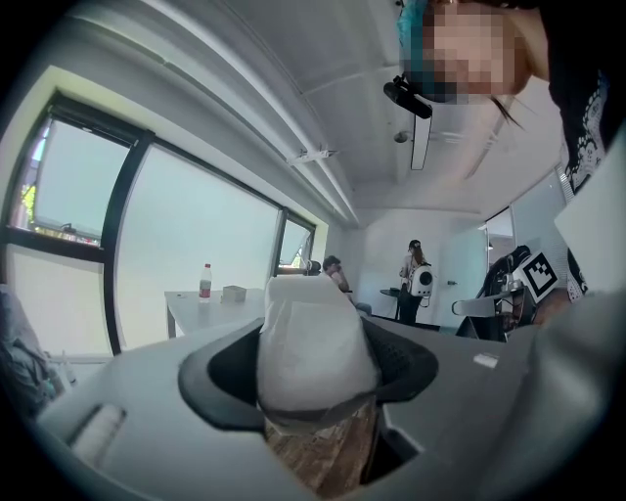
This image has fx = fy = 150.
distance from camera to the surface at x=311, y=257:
8.7 ft.
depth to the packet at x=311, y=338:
0.3 ft.
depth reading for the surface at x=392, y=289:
8.6 ft.
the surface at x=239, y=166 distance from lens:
3.5 ft.
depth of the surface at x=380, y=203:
10.2 ft.
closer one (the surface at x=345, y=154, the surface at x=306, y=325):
The surface at x=306, y=325.
